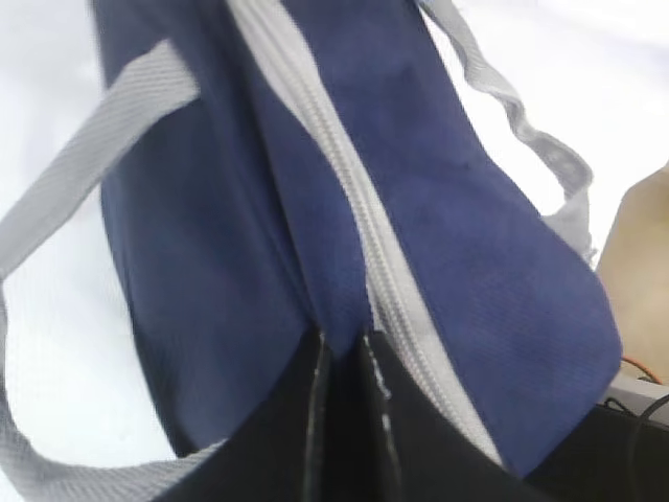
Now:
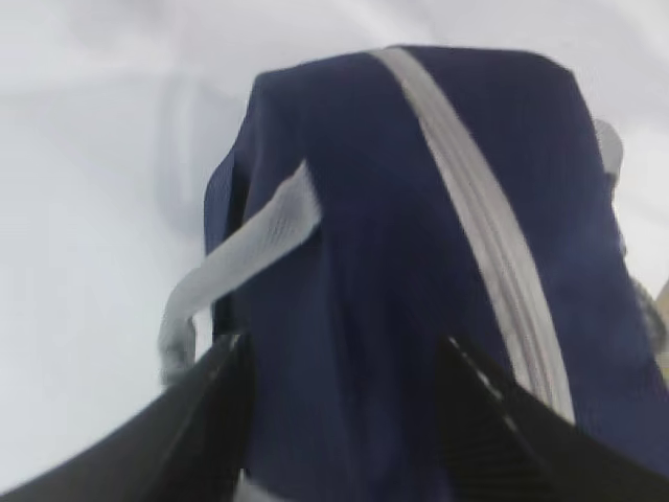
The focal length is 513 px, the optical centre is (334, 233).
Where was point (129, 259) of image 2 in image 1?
[49, 286]
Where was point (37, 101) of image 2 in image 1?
out of view
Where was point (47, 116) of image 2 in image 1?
out of view
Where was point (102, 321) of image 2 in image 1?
[29, 353]
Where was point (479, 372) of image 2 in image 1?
on the gripper
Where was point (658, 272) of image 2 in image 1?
[604, 199]
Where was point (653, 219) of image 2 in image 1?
[587, 148]
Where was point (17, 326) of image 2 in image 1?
out of view
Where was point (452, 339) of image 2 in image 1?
on the gripper
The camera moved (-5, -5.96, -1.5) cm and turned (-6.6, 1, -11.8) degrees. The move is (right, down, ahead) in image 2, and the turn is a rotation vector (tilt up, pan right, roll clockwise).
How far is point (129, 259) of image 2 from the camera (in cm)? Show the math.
Same point in image 1: (49, 286)
Lens distortion: small
With the camera's turn undone = (49, 286) rotated by (6.6, -1, 11.8) degrees = (38, 166)
Parallax in y = 166 − 259 = -93 px
Pixels from centre = 166 − 233 = -67 px
Depth = (focal length × move down − pixels from centre × move ahead) ÷ parallax = (513 × (-5.96) − (-67) × (-1.5)) ÷ (-93) = (-3057.48 − 100.5) ÷ (-93) = -3157.98 ÷ (-93) = 34.0 cm
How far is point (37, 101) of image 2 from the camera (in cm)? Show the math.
Same point in image 1: out of view, so can't triangulate
Depth ≈ 35.2 cm
